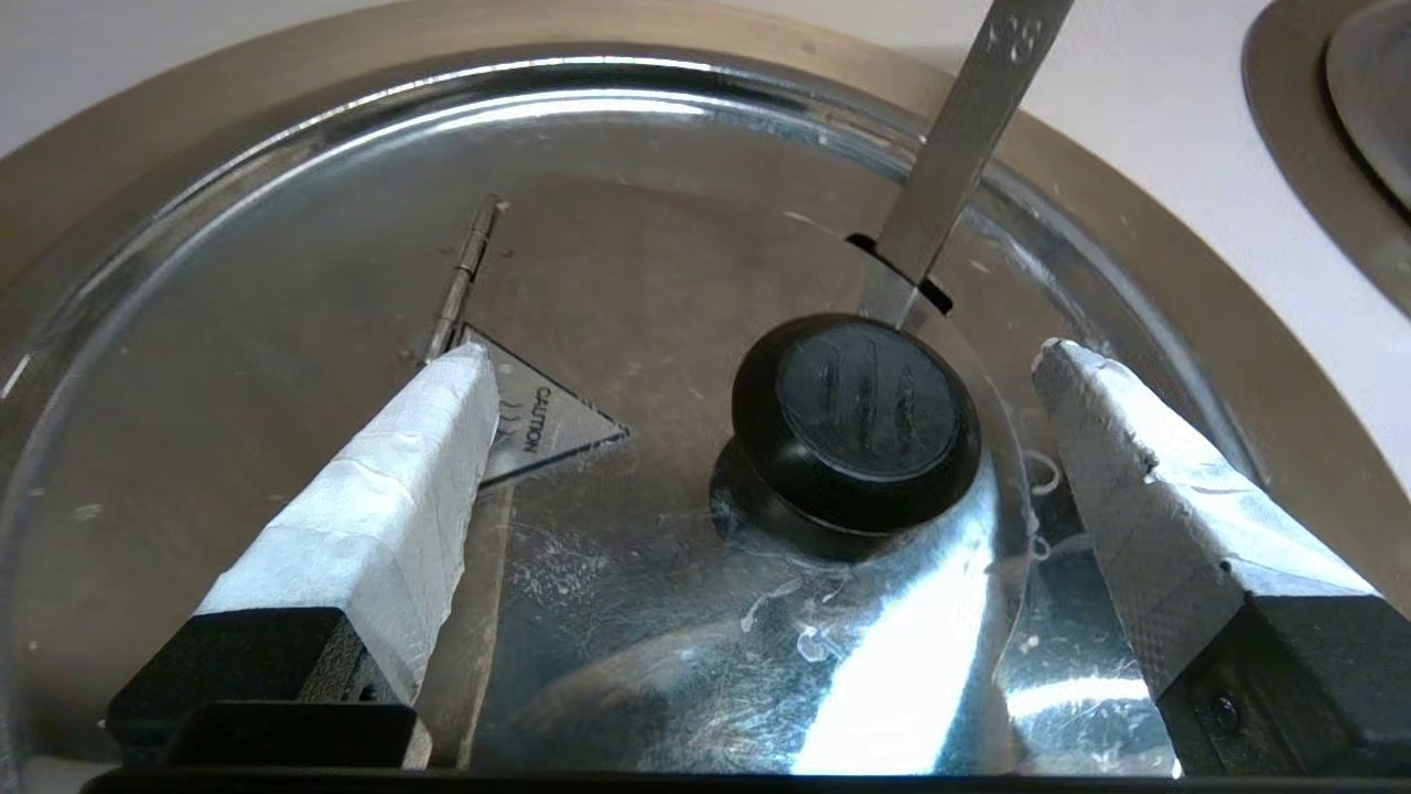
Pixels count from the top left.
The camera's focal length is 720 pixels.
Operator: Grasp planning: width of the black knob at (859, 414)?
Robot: 4.4 centimetres
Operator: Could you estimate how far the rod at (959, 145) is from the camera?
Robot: 15.7 centimetres
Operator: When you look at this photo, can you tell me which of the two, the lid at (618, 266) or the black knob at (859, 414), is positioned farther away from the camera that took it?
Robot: the lid
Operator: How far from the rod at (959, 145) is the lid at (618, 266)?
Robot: 8.1 centimetres
